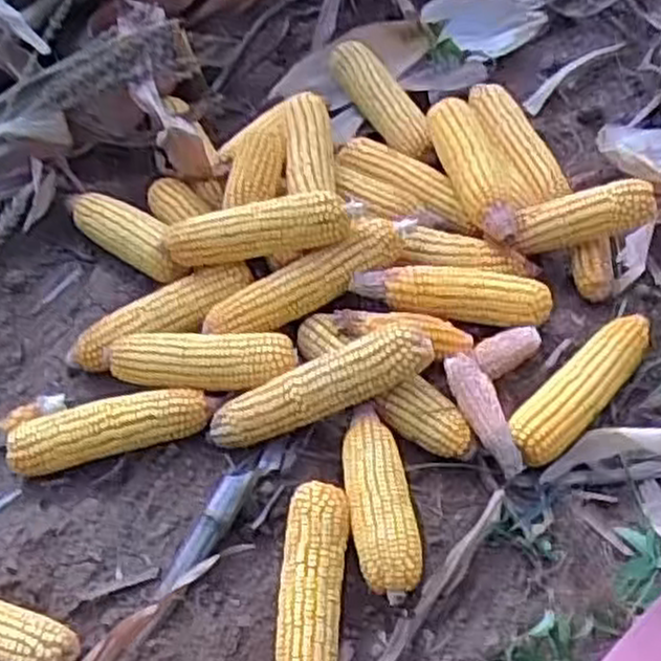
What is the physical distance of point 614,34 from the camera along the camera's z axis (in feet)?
3.782

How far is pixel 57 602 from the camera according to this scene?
0.741 meters

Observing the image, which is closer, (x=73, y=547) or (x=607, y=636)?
(x=607, y=636)

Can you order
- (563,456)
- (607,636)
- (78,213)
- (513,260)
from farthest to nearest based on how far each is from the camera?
(78,213), (513,260), (563,456), (607,636)

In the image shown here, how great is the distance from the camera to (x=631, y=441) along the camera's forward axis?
0.760m

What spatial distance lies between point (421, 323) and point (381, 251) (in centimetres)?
9.1

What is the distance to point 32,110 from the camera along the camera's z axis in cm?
99.7

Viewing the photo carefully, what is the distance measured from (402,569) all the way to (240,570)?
0.148 m

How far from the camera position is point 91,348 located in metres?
0.880

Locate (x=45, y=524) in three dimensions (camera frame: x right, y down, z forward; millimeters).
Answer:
(-266, 182, 785)

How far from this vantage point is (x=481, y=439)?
0.766 meters

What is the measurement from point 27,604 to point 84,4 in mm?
786

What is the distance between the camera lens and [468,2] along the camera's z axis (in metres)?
1.221

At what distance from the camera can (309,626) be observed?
2.200 feet

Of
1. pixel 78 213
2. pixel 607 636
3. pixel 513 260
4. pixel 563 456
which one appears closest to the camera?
pixel 607 636

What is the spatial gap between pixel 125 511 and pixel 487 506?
0.338 meters

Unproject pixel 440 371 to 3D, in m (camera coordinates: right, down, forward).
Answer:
(0.107, 0.040, 0.808)

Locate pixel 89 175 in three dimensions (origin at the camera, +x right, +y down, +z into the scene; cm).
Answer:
(-29.1, -18.7, 103.8)

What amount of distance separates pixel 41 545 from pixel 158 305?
263 millimetres

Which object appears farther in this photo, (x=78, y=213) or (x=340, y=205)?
(x=78, y=213)

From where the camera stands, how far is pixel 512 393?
0.842 m

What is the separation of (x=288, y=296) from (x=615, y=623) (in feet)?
1.425

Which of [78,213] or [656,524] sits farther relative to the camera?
[78,213]
